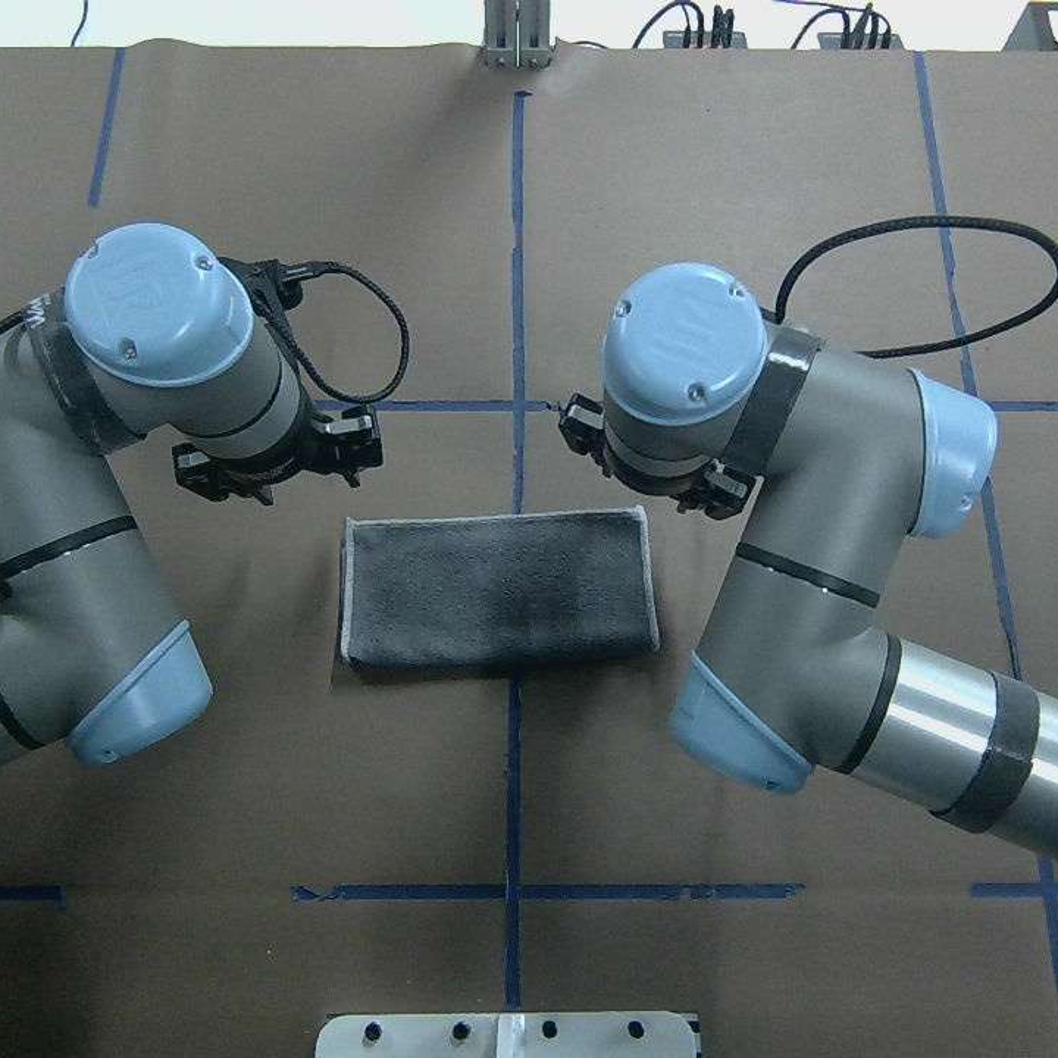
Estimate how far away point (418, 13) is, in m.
1.200
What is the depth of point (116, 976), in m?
0.734
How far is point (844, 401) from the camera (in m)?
0.490
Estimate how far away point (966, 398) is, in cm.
49.8
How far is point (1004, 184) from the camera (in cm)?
98.2
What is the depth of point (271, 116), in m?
1.010
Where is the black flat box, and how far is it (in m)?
(1041, 27), 1.113 m
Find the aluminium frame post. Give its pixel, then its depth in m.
(516, 33), 0.990 m
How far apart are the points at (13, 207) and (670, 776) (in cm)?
79.7
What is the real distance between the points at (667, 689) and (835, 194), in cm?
51.0
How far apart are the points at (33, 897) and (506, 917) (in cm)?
34.6
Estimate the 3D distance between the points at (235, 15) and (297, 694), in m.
0.838
